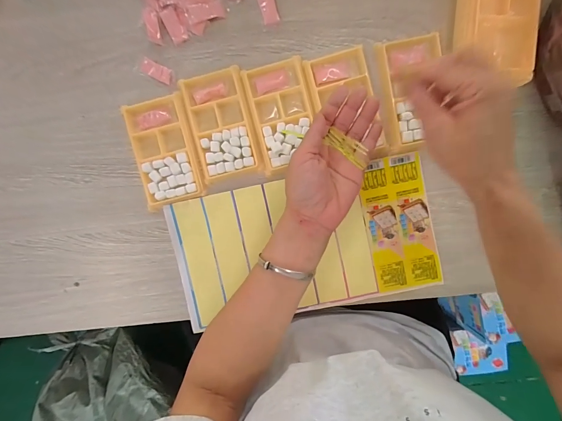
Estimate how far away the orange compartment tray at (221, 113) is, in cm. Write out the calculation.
Edges: (208, 73), (236, 176)
True size ≈ 13.7 cm
Size in the image = √((236 - 208)² + (176 - 73)²) = 107 px
Focal length ≈ 290 px
Depth = focal length × true size / size in the image = 290 × 13.7 / 107 = 37.1 cm
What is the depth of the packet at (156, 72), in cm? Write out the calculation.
Edges: (140, 63), (172, 78)
True size ≈ 4.4 cm
Size in the image = √((172 - 140)² + (78 - 63)²) = 35 px
Depth = focal length × true size / size in the image = 290 × 4.4 / 35 = 36.5 cm
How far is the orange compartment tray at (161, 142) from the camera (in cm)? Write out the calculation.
Edges: (150, 100), (179, 201)
True size ≈ 13.6 cm
Size in the image = √((179 - 150)² + (201 - 100)²) = 105 px
Depth = focal length × true size / size in the image = 290 × 13.6 / 105 = 37.6 cm
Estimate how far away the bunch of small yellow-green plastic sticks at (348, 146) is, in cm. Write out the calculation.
Edges: (327, 132), (368, 161)
True size ≈ 5.4 cm
Size in the image = √((368 - 327)² + (161 - 132)²) = 50 px
Depth = focal length × true size / size in the image = 290 × 5.4 / 50 = 31.3 cm
